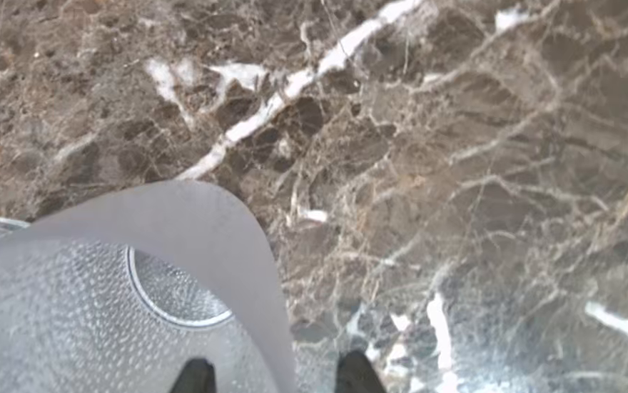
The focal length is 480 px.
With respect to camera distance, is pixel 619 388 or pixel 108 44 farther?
pixel 619 388

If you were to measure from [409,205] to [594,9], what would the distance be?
9.1cm

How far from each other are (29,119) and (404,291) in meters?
0.151

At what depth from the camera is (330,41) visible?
16.8 cm

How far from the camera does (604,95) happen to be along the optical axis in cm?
17.6

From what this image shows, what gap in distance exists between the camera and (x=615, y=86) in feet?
0.576

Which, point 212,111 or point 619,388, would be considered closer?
point 212,111

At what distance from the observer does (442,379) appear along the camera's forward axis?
0.197 metres

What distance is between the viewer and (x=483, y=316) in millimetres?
192

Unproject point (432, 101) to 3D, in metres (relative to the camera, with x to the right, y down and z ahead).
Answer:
(0.042, -0.033, 0.174)

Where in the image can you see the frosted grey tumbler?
(74, 351)

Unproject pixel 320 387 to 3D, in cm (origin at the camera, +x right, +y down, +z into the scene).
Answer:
(0.1, 6.5, 19.6)

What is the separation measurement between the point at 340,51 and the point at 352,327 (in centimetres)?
9.6

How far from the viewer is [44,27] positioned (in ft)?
0.532

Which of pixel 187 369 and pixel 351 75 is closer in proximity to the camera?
pixel 187 369

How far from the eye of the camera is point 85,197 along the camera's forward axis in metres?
0.177

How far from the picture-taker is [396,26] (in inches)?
6.60

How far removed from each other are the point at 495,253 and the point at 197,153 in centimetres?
11.4
